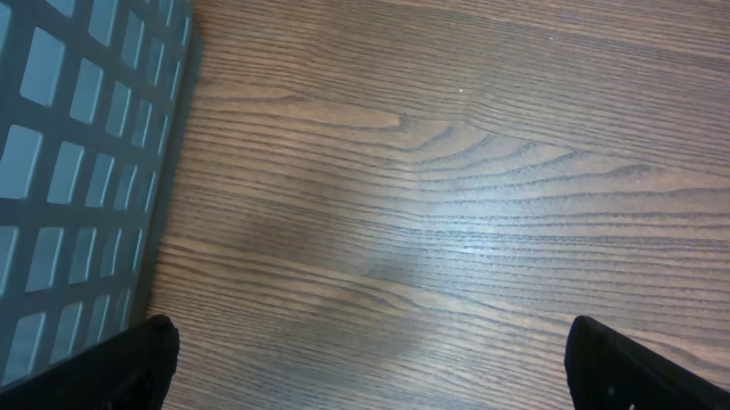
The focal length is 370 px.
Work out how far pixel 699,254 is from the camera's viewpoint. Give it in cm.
Approximately 26.7 cm

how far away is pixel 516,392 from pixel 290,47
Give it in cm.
Approximately 30.7 cm

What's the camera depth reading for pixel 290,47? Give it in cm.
Approximately 29.0 cm

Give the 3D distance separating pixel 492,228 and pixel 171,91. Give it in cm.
Approximately 23.8 cm

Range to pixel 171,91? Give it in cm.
Approximately 23.6 cm

